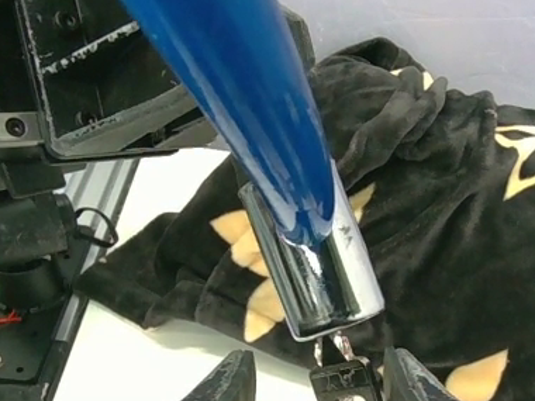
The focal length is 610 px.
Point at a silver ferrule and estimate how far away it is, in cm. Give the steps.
Pixel: (323, 275)
Opposite edges: (267, 266), (360, 232)
Span in the image = sqrt((360 - 267)^2 + (266 - 232)^2) = 99 px
Physical span: about 2.3 cm
Depth = focal length * physical span / span in the image = 610 * 2.3 / 99 = 14.2 cm
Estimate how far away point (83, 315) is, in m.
0.59
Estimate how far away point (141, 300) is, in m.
0.60
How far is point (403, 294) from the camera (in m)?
0.52
